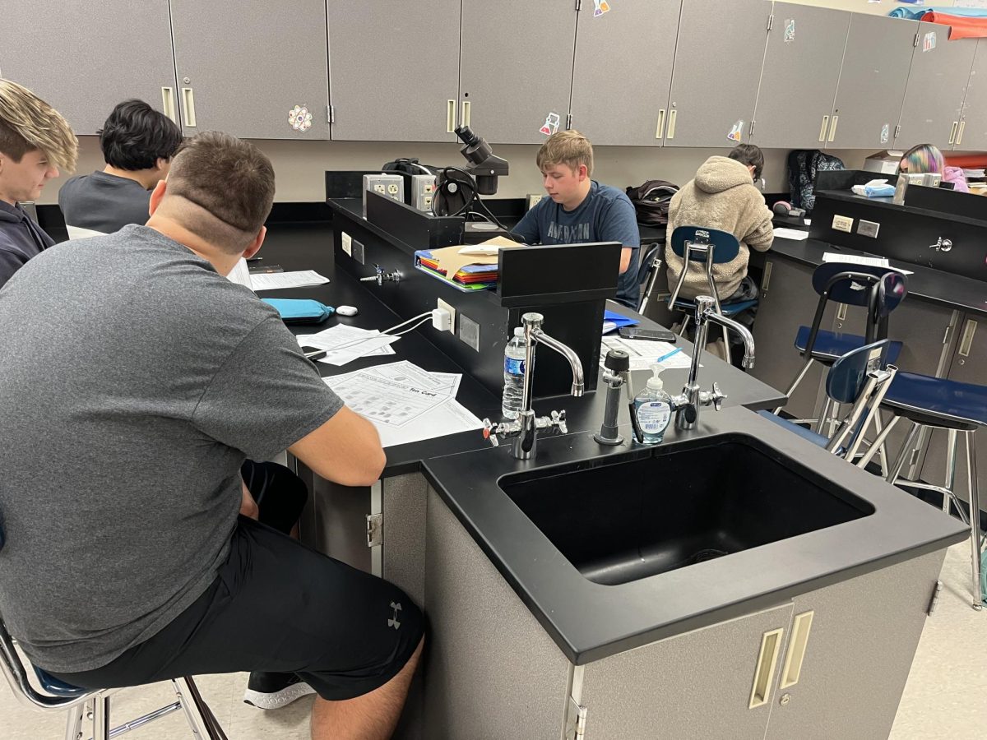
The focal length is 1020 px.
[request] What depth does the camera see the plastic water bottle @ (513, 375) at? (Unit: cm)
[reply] Around 215.9 cm
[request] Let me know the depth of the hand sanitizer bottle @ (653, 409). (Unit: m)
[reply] Around 2.059 m
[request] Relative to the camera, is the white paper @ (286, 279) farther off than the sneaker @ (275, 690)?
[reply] Yes
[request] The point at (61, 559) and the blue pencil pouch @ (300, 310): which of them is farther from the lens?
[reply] The blue pencil pouch @ (300, 310)
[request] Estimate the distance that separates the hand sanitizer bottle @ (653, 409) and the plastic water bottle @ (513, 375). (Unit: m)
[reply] Around 0.305 m
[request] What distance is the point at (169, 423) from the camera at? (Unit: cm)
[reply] Around 171.7 cm
